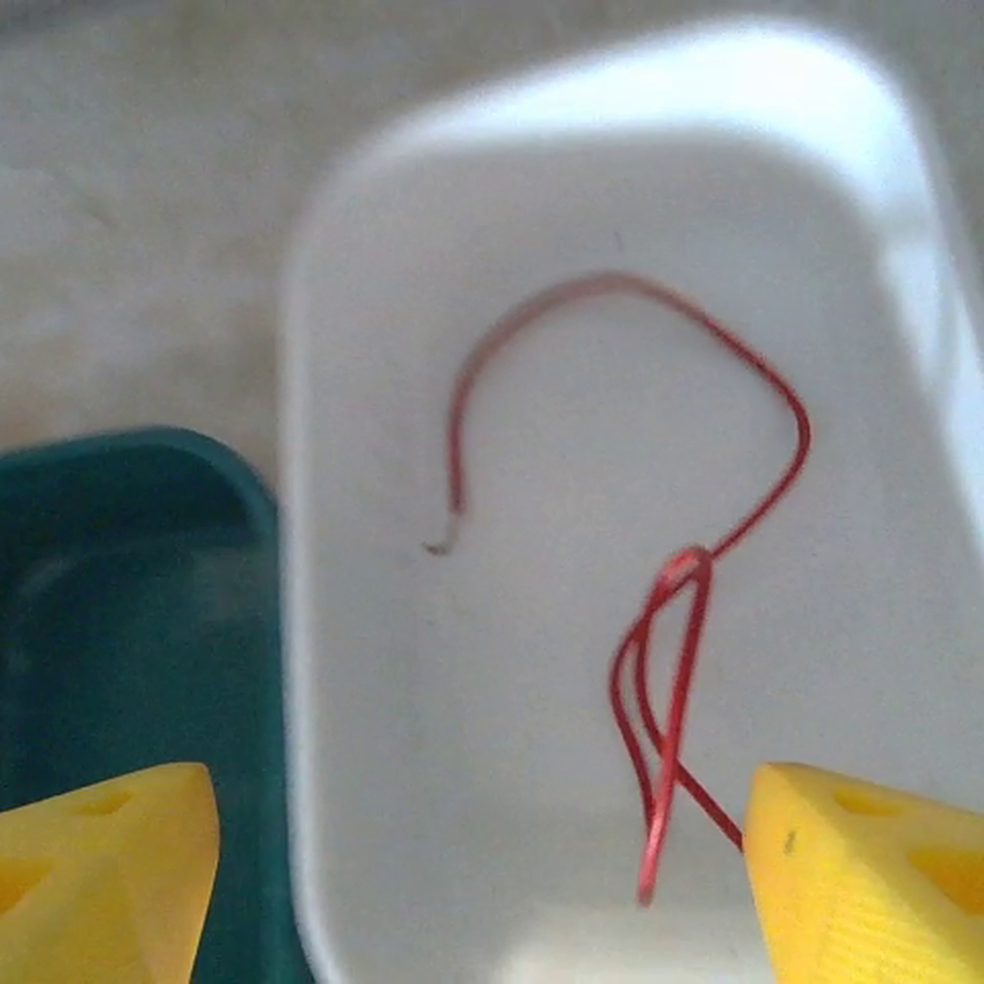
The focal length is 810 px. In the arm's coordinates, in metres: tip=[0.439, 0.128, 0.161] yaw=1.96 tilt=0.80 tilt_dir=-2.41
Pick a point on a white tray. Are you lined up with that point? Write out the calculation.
White tray: pixel (337, 267)
Going straight down, the gripper lands at: (648, 767)
Offset right in the image ≈ -0.071 m
Offset up in the image ≈ 0.138 m
Image right, in the arm's axes = (cos(yaw), sin(yaw)) = (cos(1.96), sin(1.96)) = (-0.379, 0.925)
Image up, in the arm's axes = (-sin(yaw), cos(yaw)) = (-0.925, -0.379)
Move = offset right × image right + offset up × image up = -0.071 × (-0.379, 0.925) + 0.138 × (-0.925, -0.379) = (-0.101, -0.118) m
Goal = tip + move = (0.439, 0.128) + (-0.101, -0.118) = (0.338, 0.010) m
Length of the move = √((-0.101)² + (-0.118)²) = 0.155 m
Lined up (within 0.02 m)? 0.155 ≥ 0.02, so no
